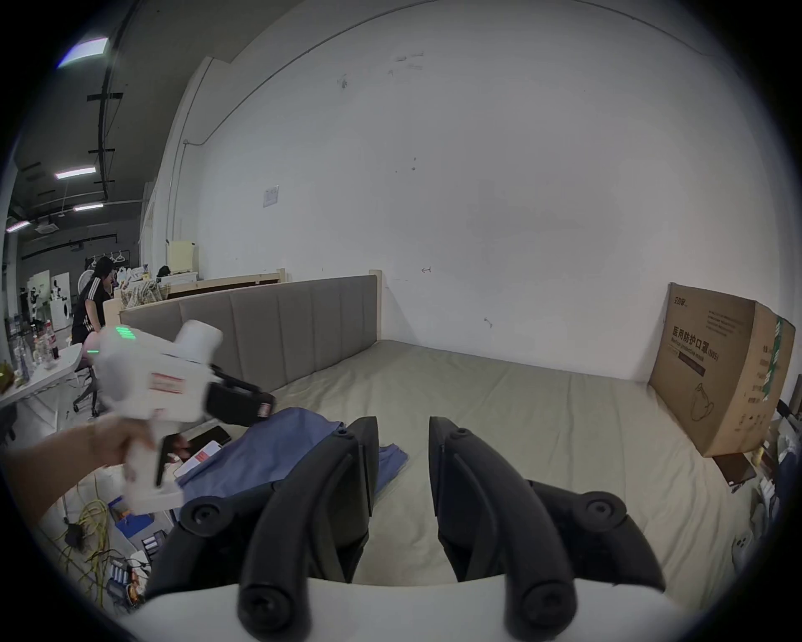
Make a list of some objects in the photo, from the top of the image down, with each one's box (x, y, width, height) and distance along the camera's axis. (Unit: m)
1. white wall switch: [263, 186, 16, 22], 1.600 m
2. grey upholstered headboard: [120, 274, 259, 117], 0.718 m
3. blue cloth: [177, 408, 231, 94], 0.445 m

